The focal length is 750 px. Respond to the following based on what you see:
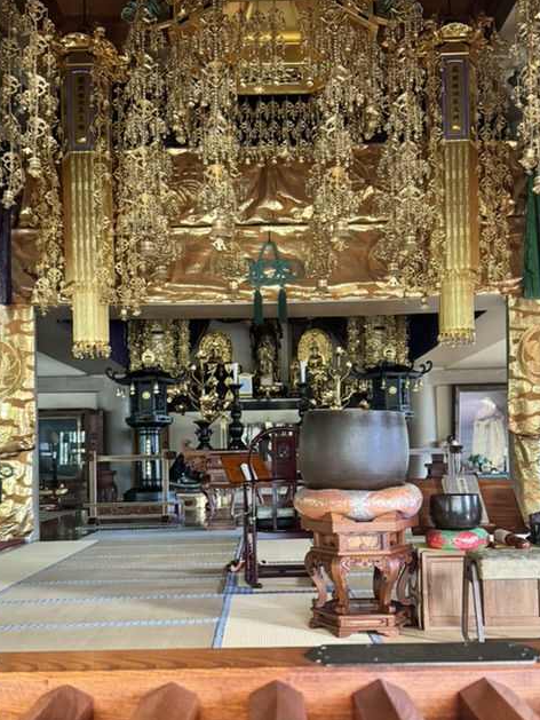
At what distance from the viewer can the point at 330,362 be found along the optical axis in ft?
40.5

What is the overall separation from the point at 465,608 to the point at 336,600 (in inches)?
24.6

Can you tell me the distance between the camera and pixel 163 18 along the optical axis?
5.49 m

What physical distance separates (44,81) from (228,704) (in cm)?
382

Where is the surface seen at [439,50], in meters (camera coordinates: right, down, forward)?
(1.30, -2.34, 5.95)

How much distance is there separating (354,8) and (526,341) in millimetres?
3902

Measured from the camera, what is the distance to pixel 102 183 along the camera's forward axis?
21.3ft

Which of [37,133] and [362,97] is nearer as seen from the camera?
[37,133]

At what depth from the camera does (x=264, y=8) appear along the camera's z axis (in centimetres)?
529

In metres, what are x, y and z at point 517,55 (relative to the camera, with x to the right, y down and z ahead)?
(1.45, -1.77, 4.55)

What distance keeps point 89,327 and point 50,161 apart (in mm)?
1415

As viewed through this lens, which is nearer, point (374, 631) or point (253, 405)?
point (374, 631)

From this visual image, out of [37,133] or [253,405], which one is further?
[253,405]

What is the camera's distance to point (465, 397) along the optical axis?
43.2 feet

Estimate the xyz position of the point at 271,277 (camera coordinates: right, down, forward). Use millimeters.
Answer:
(18, -837, 7826)

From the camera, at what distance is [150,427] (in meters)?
11.3

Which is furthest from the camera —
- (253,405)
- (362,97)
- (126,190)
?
(253,405)

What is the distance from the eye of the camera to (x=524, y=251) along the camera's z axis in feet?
24.5

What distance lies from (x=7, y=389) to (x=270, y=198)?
10.9ft

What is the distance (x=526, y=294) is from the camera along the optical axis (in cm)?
748

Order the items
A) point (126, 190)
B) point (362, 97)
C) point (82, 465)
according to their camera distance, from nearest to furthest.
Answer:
point (362, 97) < point (126, 190) < point (82, 465)

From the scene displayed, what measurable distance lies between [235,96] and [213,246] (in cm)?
219

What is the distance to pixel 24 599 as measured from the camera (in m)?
4.18
